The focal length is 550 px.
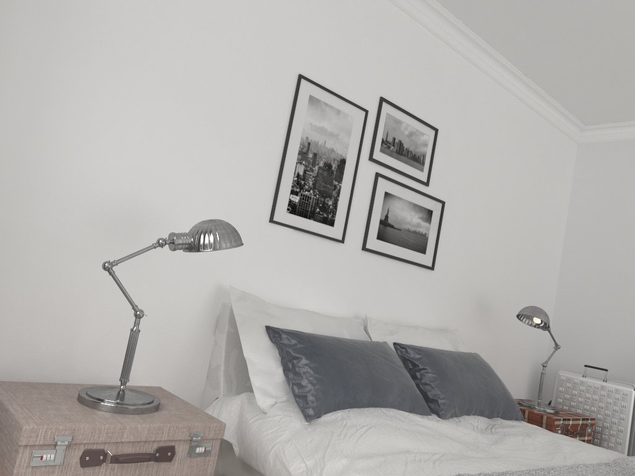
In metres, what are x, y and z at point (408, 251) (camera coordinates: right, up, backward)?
(0.59, -0.09, -3.59)

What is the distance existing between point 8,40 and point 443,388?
248cm

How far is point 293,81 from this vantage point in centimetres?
291

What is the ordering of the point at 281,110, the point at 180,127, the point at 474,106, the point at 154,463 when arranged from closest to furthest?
the point at 154,463 → the point at 180,127 → the point at 281,110 → the point at 474,106

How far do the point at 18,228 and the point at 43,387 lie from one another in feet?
2.01

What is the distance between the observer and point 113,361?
234 centimetres

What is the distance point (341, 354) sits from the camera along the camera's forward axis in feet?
8.10

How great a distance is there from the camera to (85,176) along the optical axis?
2.23 meters

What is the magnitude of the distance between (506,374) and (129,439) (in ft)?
11.7

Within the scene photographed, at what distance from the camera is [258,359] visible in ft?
7.82

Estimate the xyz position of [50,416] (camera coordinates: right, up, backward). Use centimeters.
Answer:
(-77, -52, -160)

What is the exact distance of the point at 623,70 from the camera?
12.9ft

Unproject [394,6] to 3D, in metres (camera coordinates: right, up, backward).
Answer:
(0.47, 1.43, -3.40)

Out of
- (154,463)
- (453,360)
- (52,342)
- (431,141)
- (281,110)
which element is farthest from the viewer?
(431,141)

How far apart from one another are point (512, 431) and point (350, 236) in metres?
1.34

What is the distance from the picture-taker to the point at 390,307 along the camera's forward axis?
351cm

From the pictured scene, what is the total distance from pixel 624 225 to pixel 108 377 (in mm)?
4295

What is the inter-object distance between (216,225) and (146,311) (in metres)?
0.69

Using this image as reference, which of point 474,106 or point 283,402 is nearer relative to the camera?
point 283,402

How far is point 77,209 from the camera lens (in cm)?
222

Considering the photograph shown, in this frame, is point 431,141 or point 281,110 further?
point 431,141

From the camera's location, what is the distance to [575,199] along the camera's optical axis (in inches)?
200

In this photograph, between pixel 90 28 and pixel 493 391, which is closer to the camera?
pixel 90 28
